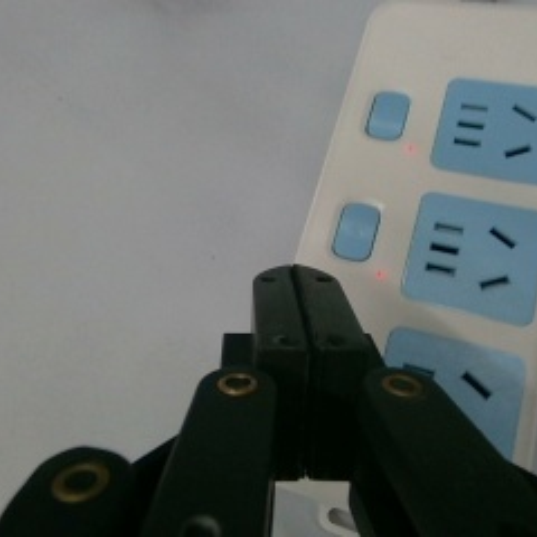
Which is safer from a crop that removes the bottom part of the photo, the blue switch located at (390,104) or the white power strip?
Answer: the blue switch
Pulling the white power strip to centre it in the picture: is the trailing edge its left or right side?
Answer: right
In a left-to-right mirrored copy of this picture, which half holds the white power strip: right or left?
Answer: left
If only the left half of the picture were blacked out, would the blue switch be mostly blacked out too?
Answer: no
To centre the blue switch in a zoomed-in view, which direction should the image itself be dragged, right or left?
Answer: left
